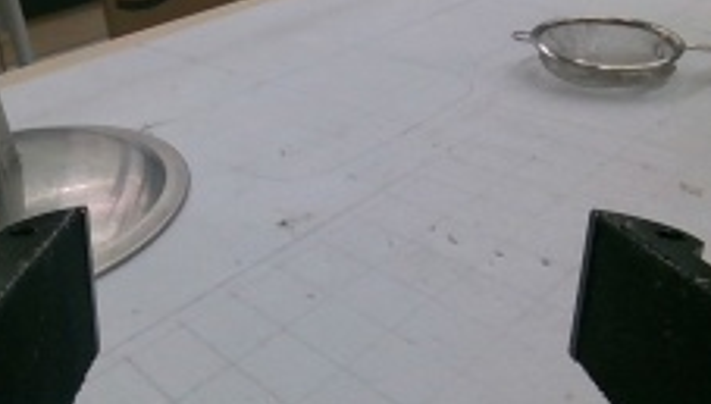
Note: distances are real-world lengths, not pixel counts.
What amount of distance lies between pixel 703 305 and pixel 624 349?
1.9 cm

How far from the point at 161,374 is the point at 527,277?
0.376 ft

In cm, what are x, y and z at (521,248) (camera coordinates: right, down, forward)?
(5.3, 1.6, 23.2)

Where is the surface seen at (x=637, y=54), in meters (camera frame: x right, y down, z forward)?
(0.141, -0.074, 0.366)

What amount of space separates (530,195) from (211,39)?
27.2 centimetres

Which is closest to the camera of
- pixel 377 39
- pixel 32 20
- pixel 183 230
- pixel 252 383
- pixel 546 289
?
pixel 252 383

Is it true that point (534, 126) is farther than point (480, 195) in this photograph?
Yes

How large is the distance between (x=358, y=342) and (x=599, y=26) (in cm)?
27.0

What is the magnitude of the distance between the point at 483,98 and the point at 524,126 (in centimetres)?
3.7

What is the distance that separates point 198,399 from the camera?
0.173 meters

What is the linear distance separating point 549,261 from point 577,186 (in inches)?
2.06

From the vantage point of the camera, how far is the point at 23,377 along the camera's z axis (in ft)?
0.243

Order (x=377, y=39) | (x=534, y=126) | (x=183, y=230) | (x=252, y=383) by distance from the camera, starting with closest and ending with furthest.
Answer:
(x=252, y=383), (x=183, y=230), (x=534, y=126), (x=377, y=39)

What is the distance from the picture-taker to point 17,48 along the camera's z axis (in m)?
1.803

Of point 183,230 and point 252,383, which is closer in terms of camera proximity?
point 252,383

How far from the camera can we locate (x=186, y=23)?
509mm

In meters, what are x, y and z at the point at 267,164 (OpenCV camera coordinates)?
(-0.038, -0.016, 0.288)

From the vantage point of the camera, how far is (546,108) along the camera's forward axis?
0.332m

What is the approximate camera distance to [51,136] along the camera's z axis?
30.8 centimetres

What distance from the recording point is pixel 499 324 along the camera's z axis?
0.198 meters

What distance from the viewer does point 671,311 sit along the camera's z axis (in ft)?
0.286

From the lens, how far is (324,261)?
0.227 meters

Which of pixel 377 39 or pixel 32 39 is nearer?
pixel 377 39
